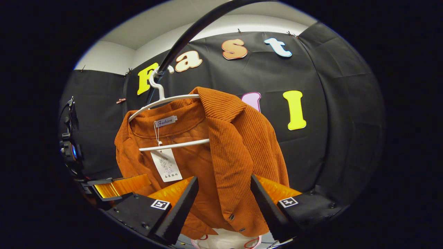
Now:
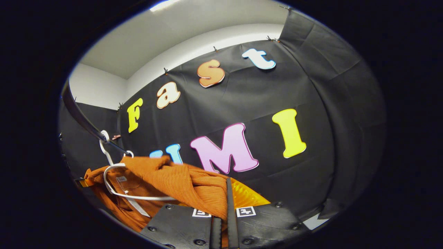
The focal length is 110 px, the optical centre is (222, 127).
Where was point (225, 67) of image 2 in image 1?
[248, 47]
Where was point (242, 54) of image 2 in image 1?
[264, 40]
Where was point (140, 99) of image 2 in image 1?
[155, 64]
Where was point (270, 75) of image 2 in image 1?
[285, 61]
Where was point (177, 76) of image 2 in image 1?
[200, 47]
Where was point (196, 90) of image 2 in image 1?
[219, 60]
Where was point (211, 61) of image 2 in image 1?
[235, 39]
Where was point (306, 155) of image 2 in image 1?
[304, 133]
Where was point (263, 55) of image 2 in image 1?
[282, 45]
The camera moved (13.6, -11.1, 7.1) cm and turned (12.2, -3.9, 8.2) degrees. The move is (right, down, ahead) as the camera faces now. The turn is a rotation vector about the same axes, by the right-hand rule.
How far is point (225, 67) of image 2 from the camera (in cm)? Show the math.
Match in image 1: (248, 47)
Lens distortion: too large to triangulate
Depth by eye ~ 69.6 cm
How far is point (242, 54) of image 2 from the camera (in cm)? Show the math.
Match in image 1: (264, 40)
Lens distortion: too large to triangulate
Depth by eye ~ 69.4 cm
